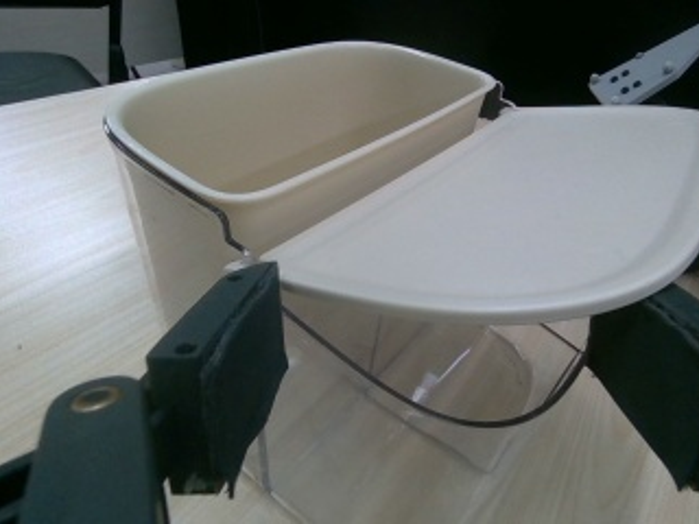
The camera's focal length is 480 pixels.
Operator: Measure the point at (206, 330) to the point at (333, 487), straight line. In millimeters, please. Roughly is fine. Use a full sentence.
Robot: In the real scene, the point at (206, 330) and the point at (333, 487) are separated by 156 mm, point to point.
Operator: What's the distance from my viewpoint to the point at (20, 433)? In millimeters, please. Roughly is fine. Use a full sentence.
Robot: The camera is separated from the point at (20, 433) by 211 mm.
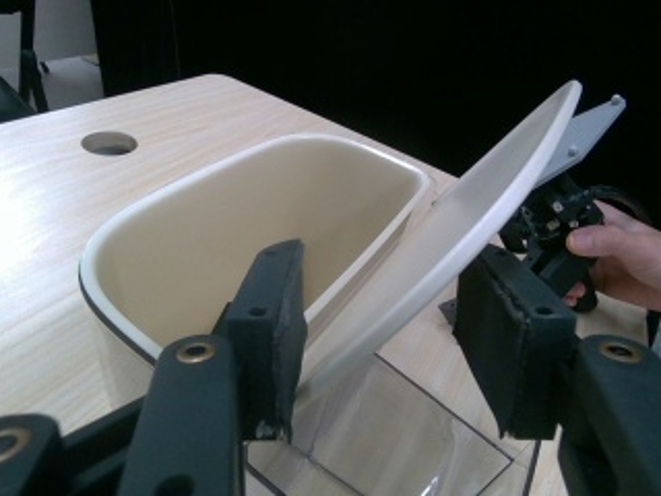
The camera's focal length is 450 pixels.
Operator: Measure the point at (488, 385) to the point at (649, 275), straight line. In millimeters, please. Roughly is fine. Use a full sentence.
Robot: In the real scene, the point at (488, 385) and the point at (649, 275) are separated by 298 mm, point to point.
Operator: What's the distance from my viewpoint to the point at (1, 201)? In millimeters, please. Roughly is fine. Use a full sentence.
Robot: The camera is separated from the point at (1, 201) by 351 mm.
